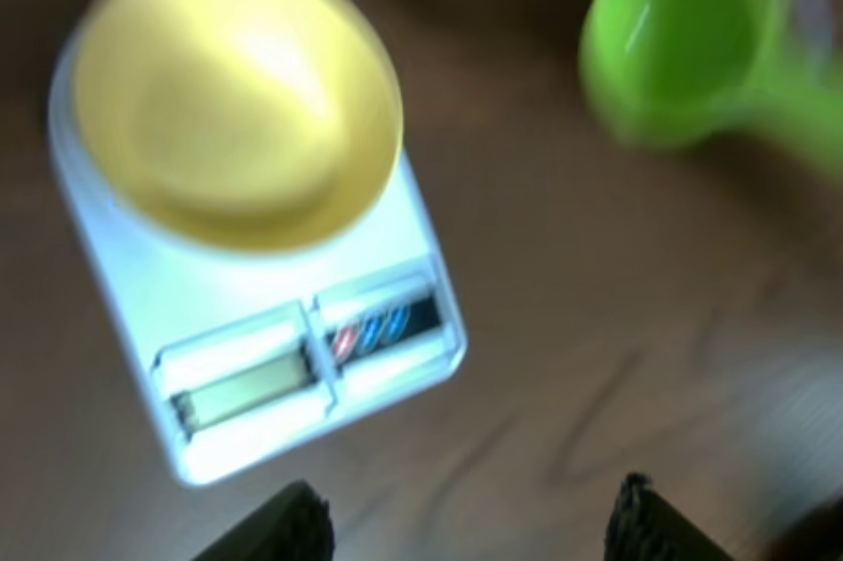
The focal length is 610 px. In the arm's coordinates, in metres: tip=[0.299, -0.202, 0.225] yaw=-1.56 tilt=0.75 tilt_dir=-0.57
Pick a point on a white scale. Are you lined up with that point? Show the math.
White scale: pixel (285, 341)
Spot straight below the gripper: (261, 436)
Error right in the picture ≈ 0.006 m
Error up in the picture ≈ 0.044 m
Picture right, in the arm's axes = (cos(yaw), sin(yaw)) = (cos(-1.56), sin(-1.56)) = (0.011, -1.000)
Picture up, in the arm's axes = (-sin(yaw), cos(yaw)) = (1.000, 0.011)
Move = error right × picture right + error up × picture up = 0.006 × (0.011, -1.000) + 0.044 × (1.000, 0.011) = (0.044, -0.006) m
Target = tip + move = (0.299, -0.202) + (0.044, -0.006) = (0.343, -0.208) m
Distance to move = √(0.044² + (-0.006)²) = 0.044 m
Lined up (within 0.02 m)? 0.044 ≥ 0.02, so no
